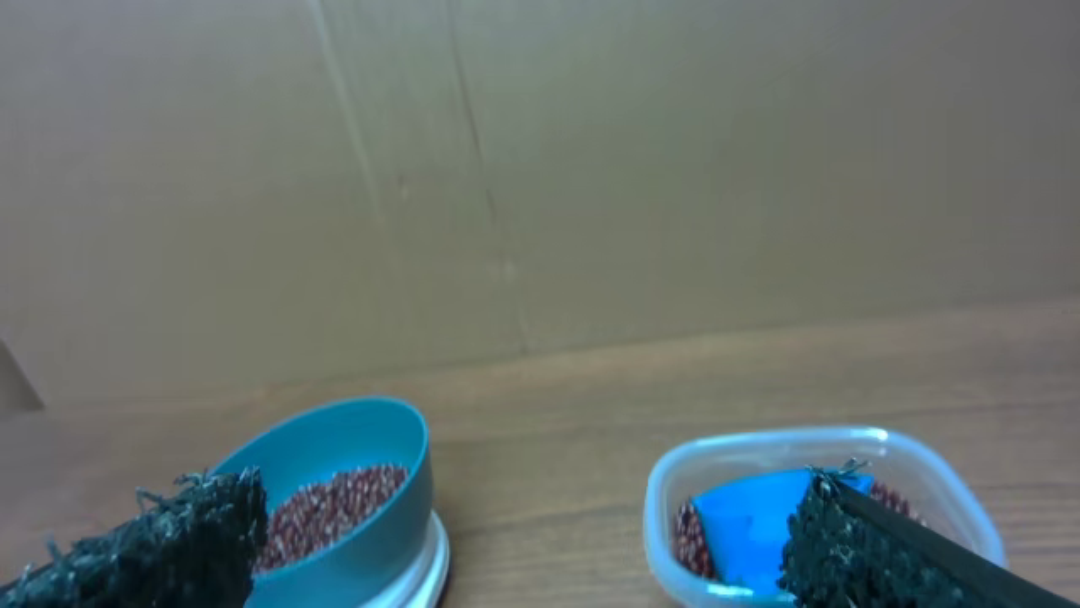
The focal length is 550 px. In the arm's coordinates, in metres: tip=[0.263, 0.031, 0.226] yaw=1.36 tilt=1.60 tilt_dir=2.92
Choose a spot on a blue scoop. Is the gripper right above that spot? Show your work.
Blue scoop: at (745, 509)
Going straight down, the gripper lands: below the picture
Error right in the picture ≈ 0.079 m
Error up in the picture ≈ 0.160 m
Picture right, in the arm's axes = (cos(yaw), sin(yaw)) = (cos(1.36), sin(1.36)) = (0.209, 0.978)
Picture up, in the arm's axes = (-sin(yaw), cos(yaw)) = (-0.978, 0.209)
Move = error right * picture right + error up * picture up = 0.079 * (0.209, 0.978) + 0.160 * (-0.978, 0.209) = (-0.140, 0.111) m
New position = tip + move = (0.263, 0.031) + (-0.140, 0.111) = (0.123, 0.142) m
Distance to move = sqrt((-0.140)^2 + 0.111^2) = 0.179 m
Lined up (within 0.02 m)? 0.179 >= 0.02, so no
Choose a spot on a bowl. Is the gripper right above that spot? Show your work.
Bowl: at (365, 431)
Going straight down, the gripper lands: below the picture
Error right in the picture ≈ -0.173 m
Error up in the picture ≈ 0.281 m
Picture right, in the arm's axes = (cos(yaw), sin(yaw)) = (cos(1.36), sin(1.36)) = (0.209, 0.978)
Picture up, in the arm's axes = (-sin(yaw), cos(yaw)) = (-0.978, 0.209)
Move = error right * picture right + error up * picture up = -0.173 * (0.209, 0.978) + 0.281 * (-0.978, 0.209) = (-0.311, -0.110) m
New position = tip + move = (0.263, 0.031) + (-0.311, -0.110) = (-0.048, -0.079) m
Distance to move = sqrt((-0.311)^2 + (-0.110)^2) = 0.330 m
Lined up (within 0.02 m)? 0.330 >= 0.02, so no
